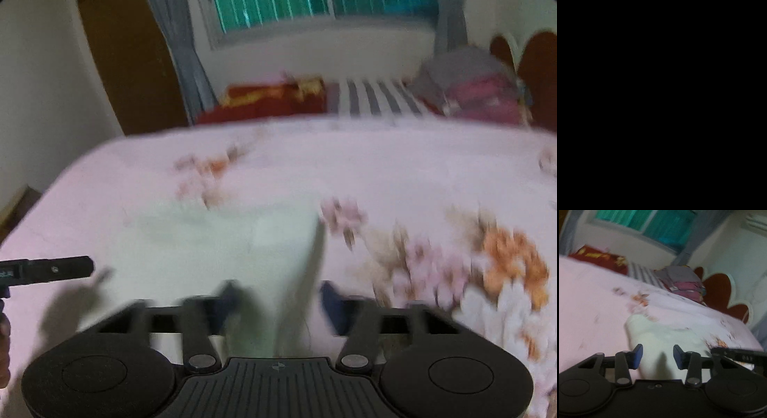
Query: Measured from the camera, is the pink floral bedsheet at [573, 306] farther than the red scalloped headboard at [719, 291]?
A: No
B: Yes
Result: A
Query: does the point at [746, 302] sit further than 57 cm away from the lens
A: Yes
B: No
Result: A
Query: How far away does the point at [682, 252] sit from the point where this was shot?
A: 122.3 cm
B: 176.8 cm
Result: B
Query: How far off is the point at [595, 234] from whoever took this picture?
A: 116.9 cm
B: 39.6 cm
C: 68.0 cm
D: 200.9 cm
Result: A
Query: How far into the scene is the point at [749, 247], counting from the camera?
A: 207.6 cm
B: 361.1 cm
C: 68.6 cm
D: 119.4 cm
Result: D
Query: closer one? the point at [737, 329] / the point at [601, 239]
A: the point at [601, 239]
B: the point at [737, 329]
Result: B
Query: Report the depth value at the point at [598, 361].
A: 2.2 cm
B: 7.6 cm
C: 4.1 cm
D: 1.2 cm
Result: B
